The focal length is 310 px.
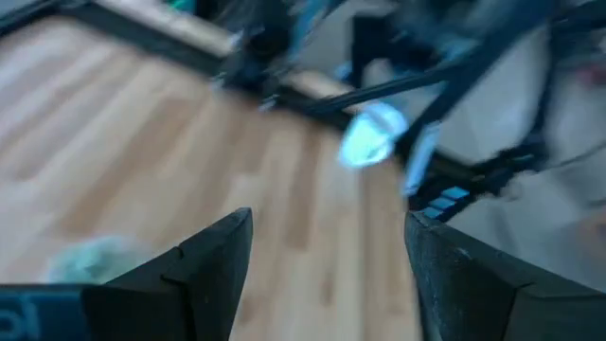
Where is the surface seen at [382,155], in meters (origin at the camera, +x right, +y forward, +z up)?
(0.144, 0.576, 0.034)

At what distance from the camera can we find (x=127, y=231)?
1.204ft

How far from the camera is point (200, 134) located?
19.76 inches

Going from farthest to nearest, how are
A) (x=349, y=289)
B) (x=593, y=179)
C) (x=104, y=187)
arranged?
(x=593, y=179) > (x=349, y=289) > (x=104, y=187)

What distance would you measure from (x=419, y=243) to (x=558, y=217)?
8.078 ft

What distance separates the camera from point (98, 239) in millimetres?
349

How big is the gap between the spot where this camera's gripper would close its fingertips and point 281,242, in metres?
0.342

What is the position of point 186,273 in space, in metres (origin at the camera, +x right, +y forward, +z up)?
(-0.024, 0.063, -0.020)

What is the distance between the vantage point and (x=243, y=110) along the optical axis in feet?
1.892

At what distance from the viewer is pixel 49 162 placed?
38.0 centimetres

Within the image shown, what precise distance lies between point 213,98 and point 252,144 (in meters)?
0.119

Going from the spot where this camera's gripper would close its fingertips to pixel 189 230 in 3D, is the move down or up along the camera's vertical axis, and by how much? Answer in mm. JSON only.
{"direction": "down", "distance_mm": 55}

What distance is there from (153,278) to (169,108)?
50.6 centimetres

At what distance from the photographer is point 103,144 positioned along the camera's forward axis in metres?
0.423

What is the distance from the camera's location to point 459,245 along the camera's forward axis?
79 millimetres

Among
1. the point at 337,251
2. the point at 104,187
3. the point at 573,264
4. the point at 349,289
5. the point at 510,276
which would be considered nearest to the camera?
the point at 510,276

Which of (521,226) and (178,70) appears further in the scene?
(521,226)

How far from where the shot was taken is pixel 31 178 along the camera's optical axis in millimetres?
360

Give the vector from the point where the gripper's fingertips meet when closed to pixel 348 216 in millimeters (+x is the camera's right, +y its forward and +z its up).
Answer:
(64, 409, -53)

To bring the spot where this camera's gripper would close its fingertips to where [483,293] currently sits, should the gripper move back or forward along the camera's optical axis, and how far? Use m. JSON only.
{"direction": "back", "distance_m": 0.042}

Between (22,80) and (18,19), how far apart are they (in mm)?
124

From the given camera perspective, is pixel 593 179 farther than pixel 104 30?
Yes

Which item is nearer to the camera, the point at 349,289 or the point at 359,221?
the point at 349,289

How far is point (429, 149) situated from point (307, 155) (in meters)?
0.261

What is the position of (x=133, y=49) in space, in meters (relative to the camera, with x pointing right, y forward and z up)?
(-0.316, 0.561, 0.229)

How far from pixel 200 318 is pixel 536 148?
30.67 inches

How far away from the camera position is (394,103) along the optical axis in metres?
0.613
